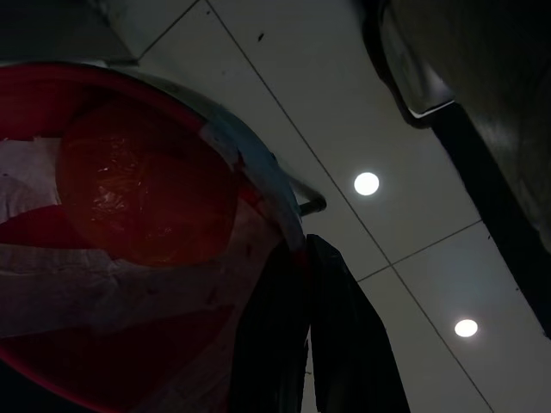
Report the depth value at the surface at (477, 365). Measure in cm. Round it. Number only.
85
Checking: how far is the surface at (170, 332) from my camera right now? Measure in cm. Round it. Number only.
15
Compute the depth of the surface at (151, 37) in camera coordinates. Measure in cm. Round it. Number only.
68
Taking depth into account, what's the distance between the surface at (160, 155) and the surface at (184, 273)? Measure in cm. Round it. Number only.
5
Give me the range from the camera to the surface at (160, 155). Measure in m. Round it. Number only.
0.13
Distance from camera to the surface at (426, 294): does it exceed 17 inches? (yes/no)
yes
